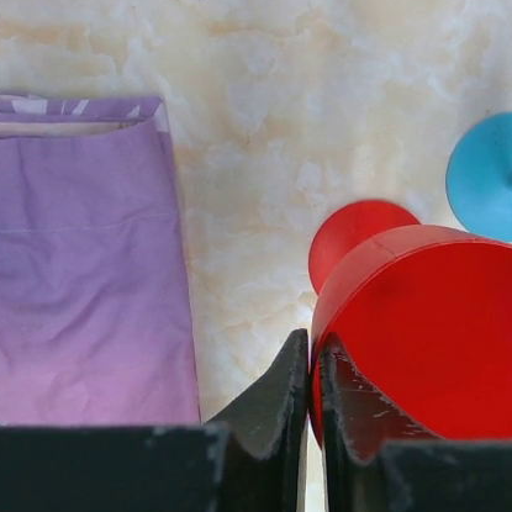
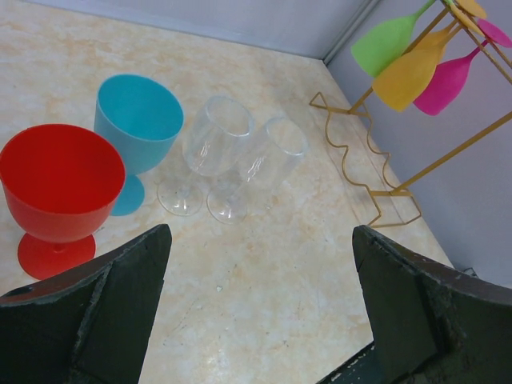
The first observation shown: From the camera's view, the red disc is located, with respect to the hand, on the right.
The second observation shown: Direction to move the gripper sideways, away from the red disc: right.
